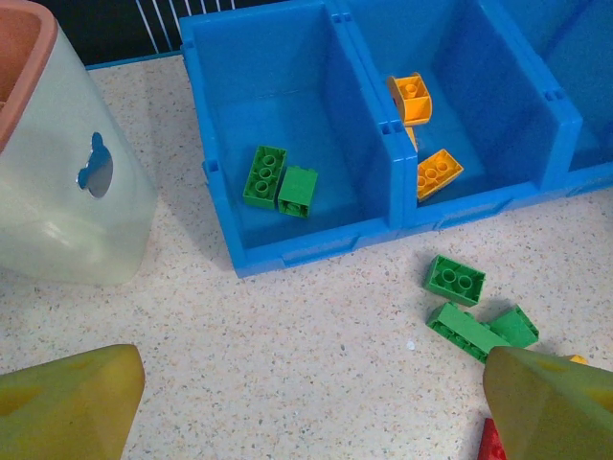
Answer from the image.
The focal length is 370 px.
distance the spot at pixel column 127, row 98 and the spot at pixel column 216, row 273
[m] approximately 0.26 meters
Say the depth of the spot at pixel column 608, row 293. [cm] approximately 37 centimeters
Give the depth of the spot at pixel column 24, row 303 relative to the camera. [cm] approximately 35 centimeters
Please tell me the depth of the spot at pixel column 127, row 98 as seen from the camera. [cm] approximately 45 centimeters
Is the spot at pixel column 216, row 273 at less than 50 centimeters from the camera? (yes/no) yes
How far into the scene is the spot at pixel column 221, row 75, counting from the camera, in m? approximately 0.41 meters
